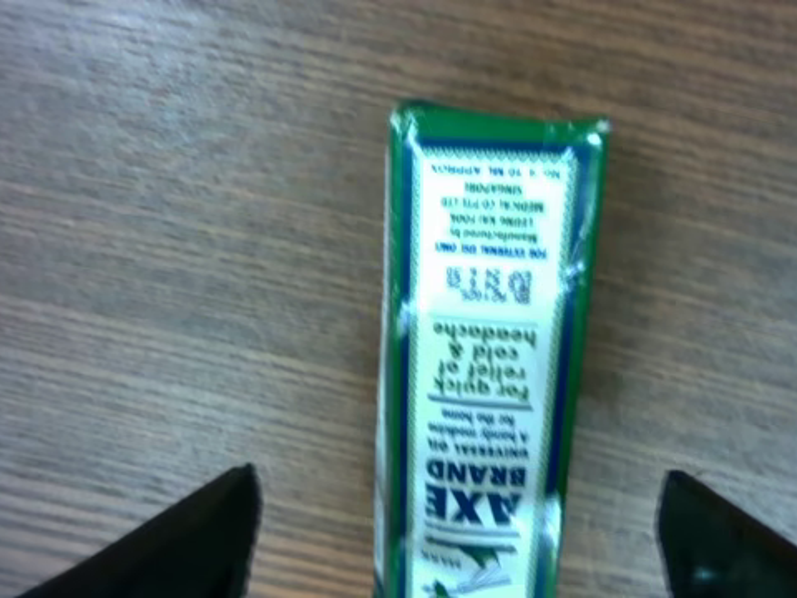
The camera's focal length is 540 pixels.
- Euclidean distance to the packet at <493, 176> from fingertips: 55 mm
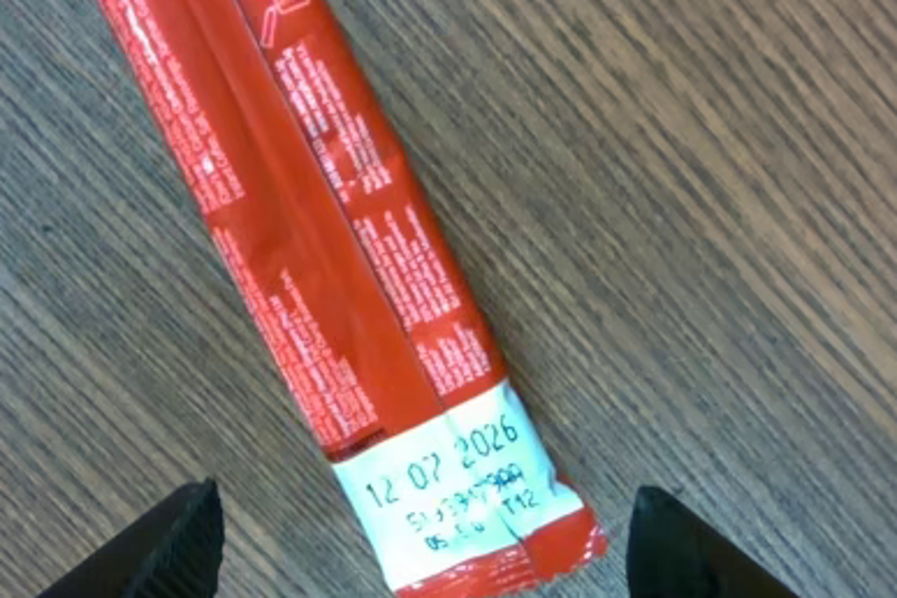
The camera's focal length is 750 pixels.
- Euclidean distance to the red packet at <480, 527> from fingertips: 21 mm
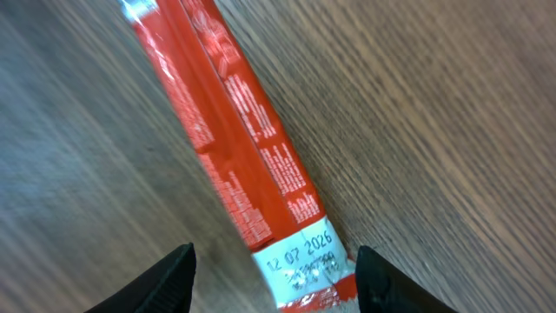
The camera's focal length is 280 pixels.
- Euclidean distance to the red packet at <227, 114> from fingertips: 51 mm
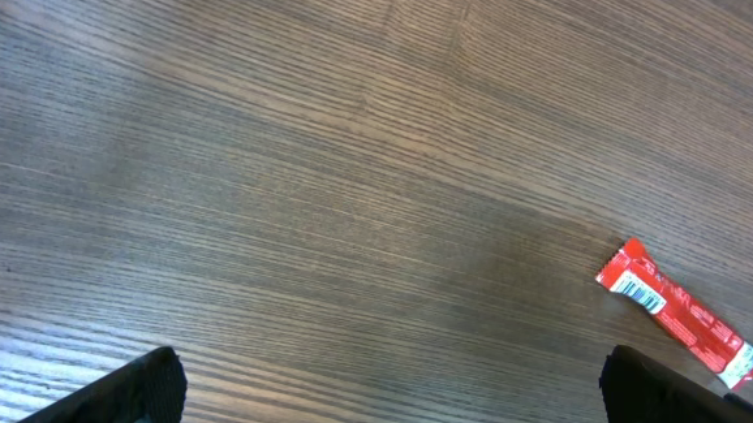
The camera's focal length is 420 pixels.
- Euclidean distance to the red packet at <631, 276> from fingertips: 222 mm
